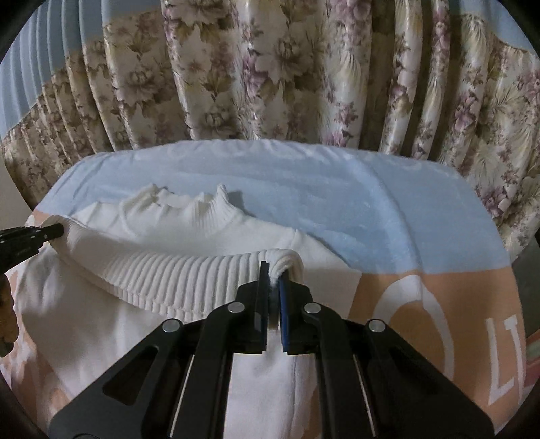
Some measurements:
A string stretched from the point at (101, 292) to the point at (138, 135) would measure 57.8 centimetres.
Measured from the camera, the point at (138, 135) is 54.0 centimetres away.
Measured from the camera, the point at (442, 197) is 23.5 centimetres away.
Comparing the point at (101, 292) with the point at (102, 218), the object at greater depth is the point at (102, 218).
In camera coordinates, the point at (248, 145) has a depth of 35.1 centimetres.
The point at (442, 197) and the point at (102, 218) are 51.2 centimetres apart.
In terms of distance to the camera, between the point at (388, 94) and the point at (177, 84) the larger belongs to the point at (177, 84).
